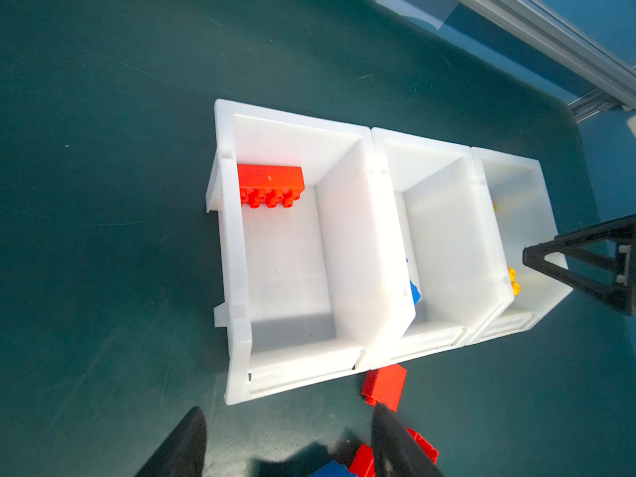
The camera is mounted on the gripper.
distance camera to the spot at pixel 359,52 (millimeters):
364
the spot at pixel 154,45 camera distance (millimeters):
235
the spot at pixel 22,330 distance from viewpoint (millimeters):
146
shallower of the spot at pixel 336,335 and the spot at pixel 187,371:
spot at pixel 187,371
